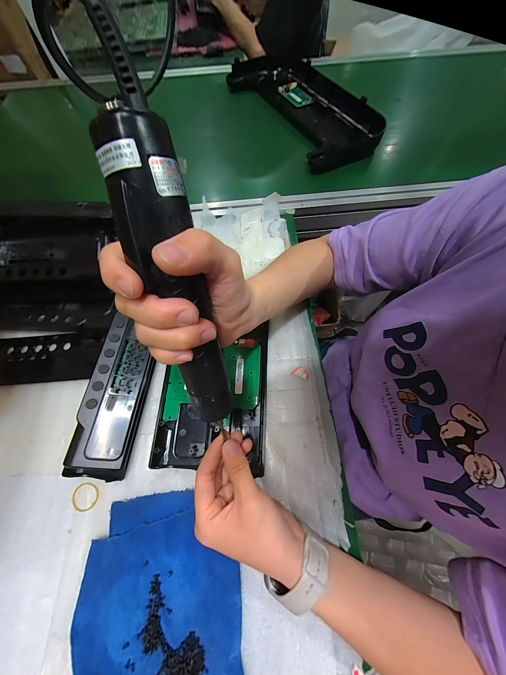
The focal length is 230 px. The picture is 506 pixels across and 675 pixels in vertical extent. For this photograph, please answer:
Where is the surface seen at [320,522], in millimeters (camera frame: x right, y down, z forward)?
(76, 208, 260)

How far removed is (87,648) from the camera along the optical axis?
0.716ft

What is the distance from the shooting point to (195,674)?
214 mm

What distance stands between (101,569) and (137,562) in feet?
0.112

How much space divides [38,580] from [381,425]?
410mm

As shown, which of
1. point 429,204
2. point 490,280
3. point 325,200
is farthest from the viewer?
point 325,200

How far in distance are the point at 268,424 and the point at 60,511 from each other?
0.866 ft

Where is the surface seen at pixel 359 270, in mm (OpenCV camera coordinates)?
(137, -86, 295)

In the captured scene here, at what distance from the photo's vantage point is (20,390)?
326 millimetres

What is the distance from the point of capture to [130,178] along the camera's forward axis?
0.109 meters

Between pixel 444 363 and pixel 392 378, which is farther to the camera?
pixel 392 378

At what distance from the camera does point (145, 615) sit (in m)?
0.231

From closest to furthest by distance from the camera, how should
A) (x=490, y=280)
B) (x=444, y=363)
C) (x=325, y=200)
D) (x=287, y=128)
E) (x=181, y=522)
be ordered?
(x=490, y=280), (x=444, y=363), (x=181, y=522), (x=325, y=200), (x=287, y=128)

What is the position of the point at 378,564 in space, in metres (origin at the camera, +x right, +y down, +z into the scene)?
(0.365, 0.662, 0.674)

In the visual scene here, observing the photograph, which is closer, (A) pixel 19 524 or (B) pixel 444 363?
(B) pixel 444 363

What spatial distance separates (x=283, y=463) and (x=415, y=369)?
7.21 inches

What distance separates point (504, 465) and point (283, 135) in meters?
0.781

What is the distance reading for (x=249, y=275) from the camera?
409mm

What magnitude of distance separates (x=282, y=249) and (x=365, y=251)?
0.588ft

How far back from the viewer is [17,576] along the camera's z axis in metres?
0.244

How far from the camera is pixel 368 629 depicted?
0.189 meters

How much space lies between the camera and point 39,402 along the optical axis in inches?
12.56
